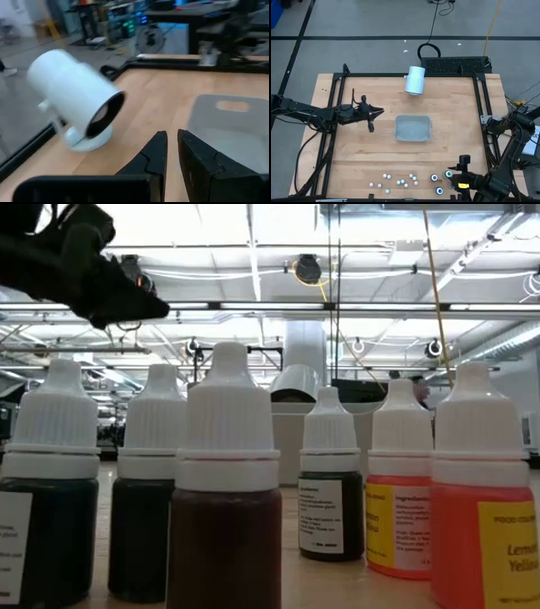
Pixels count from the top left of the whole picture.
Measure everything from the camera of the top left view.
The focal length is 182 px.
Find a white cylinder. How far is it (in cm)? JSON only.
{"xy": [77, 101], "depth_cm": 29.6}
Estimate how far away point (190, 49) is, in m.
1.078
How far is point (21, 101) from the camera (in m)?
2.335
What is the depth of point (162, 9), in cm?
113.5
